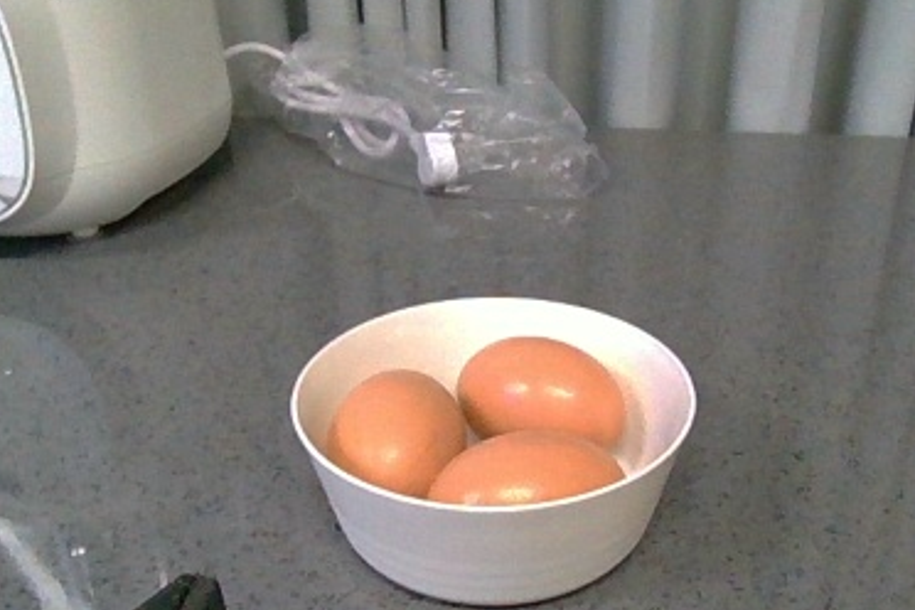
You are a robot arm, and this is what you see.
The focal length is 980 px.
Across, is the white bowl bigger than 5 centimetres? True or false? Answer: True.
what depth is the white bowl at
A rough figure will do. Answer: Roughly 25 centimetres.
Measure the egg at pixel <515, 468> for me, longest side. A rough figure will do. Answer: Roughly 5 centimetres.
